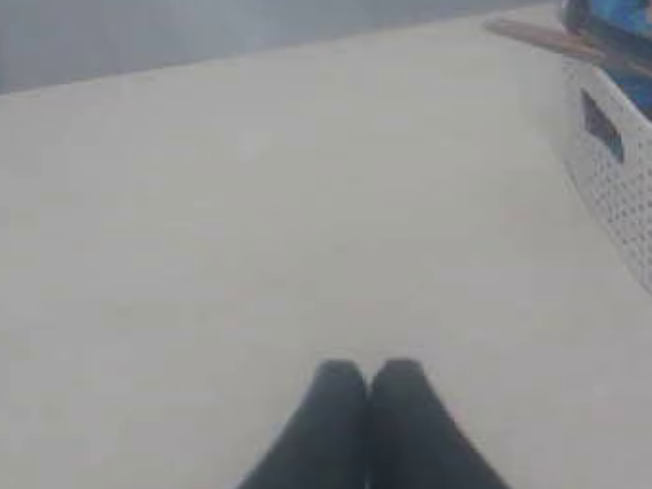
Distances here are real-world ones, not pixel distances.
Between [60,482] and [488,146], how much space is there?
0.28 m

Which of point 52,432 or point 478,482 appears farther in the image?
point 52,432

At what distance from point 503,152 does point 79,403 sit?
0.840 feet

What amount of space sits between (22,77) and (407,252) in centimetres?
50.2

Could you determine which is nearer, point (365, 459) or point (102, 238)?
point (365, 459)

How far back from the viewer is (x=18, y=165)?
0.58 m

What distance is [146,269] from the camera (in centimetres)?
47.5

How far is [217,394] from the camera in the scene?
1.302 feet

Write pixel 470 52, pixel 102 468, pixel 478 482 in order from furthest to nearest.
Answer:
1. pixel 470 52
2. pixel 102 468
3. pixel 478 482

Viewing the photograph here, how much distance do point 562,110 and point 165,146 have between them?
0.24m

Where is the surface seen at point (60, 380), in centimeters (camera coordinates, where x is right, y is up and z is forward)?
(-11.4, -5.8, 41.9)

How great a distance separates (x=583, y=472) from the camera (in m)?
0.34

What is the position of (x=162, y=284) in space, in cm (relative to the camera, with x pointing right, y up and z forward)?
(-7.9, -1.9, 46.3)

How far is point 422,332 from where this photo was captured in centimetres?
40.7

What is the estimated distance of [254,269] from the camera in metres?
0.46

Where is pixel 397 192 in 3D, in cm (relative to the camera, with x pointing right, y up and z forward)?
(3.8, 2.8, 49.8)

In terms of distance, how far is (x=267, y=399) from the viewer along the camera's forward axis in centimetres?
39.0

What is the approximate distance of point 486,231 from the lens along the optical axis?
45.9cm

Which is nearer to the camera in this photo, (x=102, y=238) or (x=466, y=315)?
(x=466, y=315)

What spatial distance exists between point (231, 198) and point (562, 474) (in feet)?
0.82

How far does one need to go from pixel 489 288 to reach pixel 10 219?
27.1 centimetres

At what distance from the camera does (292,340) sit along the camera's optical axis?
1.367 ft

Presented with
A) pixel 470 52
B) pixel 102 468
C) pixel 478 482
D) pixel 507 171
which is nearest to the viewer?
pixel 478 482
